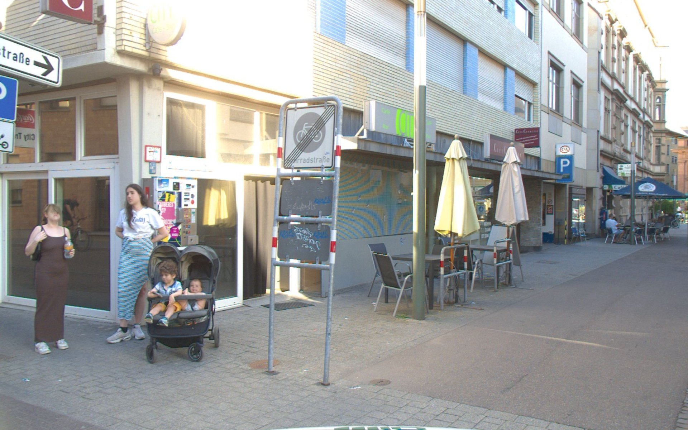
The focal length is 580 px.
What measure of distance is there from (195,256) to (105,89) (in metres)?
2.90

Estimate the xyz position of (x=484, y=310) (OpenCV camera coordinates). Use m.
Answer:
(2.12, 1.48, 9.10)

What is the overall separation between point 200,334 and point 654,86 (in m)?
56.5

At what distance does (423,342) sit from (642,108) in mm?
46689

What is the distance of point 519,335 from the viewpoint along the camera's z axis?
24.2ft

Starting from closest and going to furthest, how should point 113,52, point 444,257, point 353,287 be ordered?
point 113,52, point 444,257, point 353,287

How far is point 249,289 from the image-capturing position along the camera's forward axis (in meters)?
9.39

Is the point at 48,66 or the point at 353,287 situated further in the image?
the point at 353,287

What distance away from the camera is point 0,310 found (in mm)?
8636

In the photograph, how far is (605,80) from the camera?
32379 mm

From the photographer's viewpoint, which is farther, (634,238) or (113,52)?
(634,238)

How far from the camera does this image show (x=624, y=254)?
20454mm

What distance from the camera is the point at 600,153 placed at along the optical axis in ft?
104

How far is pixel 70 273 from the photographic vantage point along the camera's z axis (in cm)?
642

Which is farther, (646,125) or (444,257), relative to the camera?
(646,125)

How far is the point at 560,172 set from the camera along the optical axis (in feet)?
68.6

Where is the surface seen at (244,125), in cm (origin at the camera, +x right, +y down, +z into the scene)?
(-478, -372, 2637)

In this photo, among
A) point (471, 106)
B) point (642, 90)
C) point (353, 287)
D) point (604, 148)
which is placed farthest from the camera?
point (642, 90)

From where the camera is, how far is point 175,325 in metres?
6.16

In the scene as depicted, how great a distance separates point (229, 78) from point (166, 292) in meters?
3.35

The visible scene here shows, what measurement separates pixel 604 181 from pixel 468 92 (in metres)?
20.0

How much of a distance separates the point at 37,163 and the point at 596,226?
96.2 ft

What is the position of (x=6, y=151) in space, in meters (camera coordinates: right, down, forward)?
(-3.46, -0.58, 5.84)
